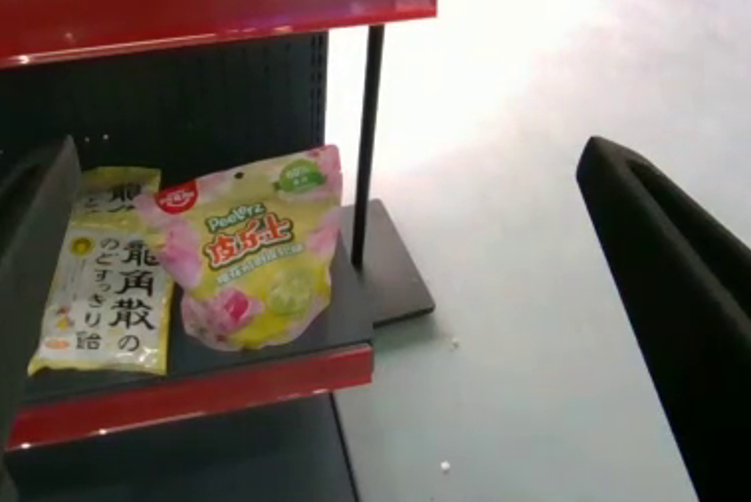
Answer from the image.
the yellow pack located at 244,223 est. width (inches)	6
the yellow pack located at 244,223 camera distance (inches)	22
